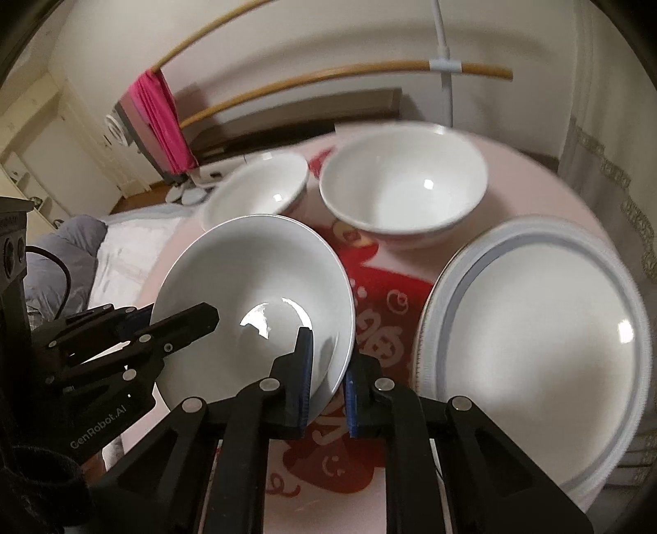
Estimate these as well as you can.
Checking the plate near (534, 329) against point (505, 118), the one with less depth is the plate near (534, 329).
Point (482, 353) lies at roughly 0.124 metres from the camera.
The direct distance between the shallow bowl near (255, 288) and the plate near (534, 329) works out to 0.185 metres.
From where the picture was taken, the shallow bowl near (255, 288) is about 0.150 metres away.
In camera coordinates, point (472, 92) has a depth of 0.912 metres.
As the crow flies, point (500, 173) to point (482, 353) is 0.199 metres.
The estimated depth of point (410, 309) from the camera is 0.175 metres.
The range from the camera to point (500, 173) is 0.207 metres.
